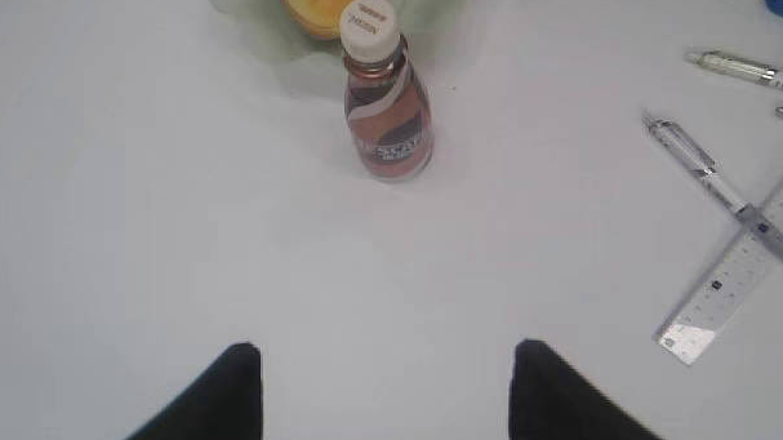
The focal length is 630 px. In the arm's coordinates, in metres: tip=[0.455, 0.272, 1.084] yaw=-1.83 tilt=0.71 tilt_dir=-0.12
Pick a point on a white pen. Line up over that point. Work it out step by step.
White pen: pixel (670, 134)
Spot straight below the gripper: (437, 426)
Offset right in the picture ≈ 0.172 m
Offset up in the picture ≈ 0.200 m
Picture right, in the arm's axes = (cos(yaw), sin(yaw)) = (cos(-1.83), sin(-1.83)) = (-0.256, -0.967)
Picture up, in the arm's axes = (-sin(yaw), cos(yaw)) = (0.967, -0.256)
Move = offset right * picture right + offset up * picture up = 0.172 * (-0.256, -0.967) + 0.200 * (0.967, -0.256) = (0.149, -0.218) m
New position = tip + move = (0.455, 0.272) + (0.149, -0.218) = (0.604, 0.054) m
Length of the move = sqrt(0.149^2 + (-0.218)^2) = 0.264 m
Lined up to begin with (within 0.02 m)? 0.264 >= 0.02, so no
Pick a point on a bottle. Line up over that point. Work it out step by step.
Bottle: pixel (386, 96)
Spot straight below the gripper: (437, 426)
Offset right in the picture ≈ -0.022 m
Offset up in the picture ≈ 0.184 m
Picture right, in the arm's axes = (cos(yaw), sin(yaw)) = (cos(-1.83), sin(-1.83)) = (-0.256, -0.967)
Picture up, in the arm's axes = (-sin(yaw), cos(yaw)) = (0.967, -0.256)
Move = offset right * picture right + offset up * picture up = -0.022 * (-0.256, -0.967) + 0.184 * (0.967, -0.256) = (0.184, -0.026) m
New position = tip + move = (0.455, 0.272) + (0.184, -0.026) = (0.639, 0.246) m
Length of the move = sqrt(0.184^2 + (-0.026)^2) = 0.186 m
Lined up to begin with (within 0.02 m)? 0.186 >= 0.02, so no
